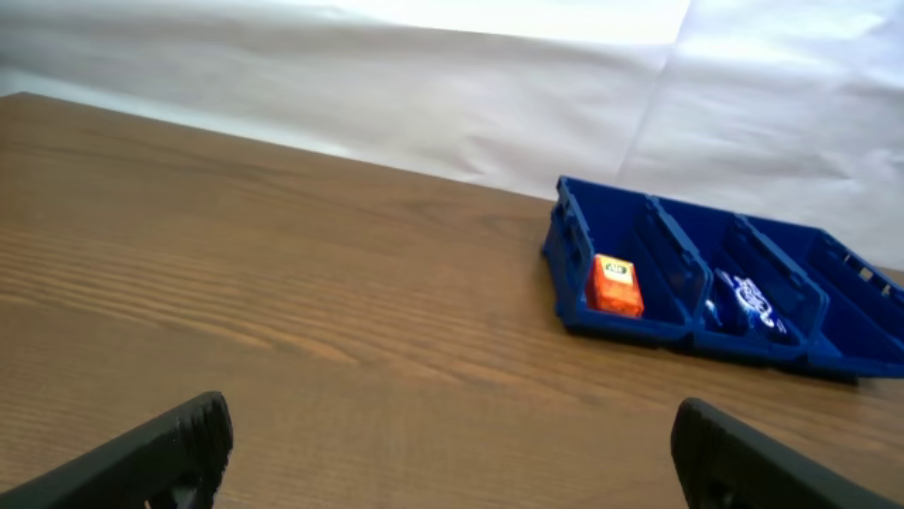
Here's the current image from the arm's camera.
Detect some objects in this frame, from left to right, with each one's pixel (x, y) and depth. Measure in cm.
- blue plastic bin: [586, 218], 49.1 cm
- orange box: [612, 286], 38.1 cm
- blue plastic bin: [726, 241], 47.7 cm
- blue snack package: [739, 307], 38.4 cm
- blue plastic bin: [862, 331], 41.3 cm

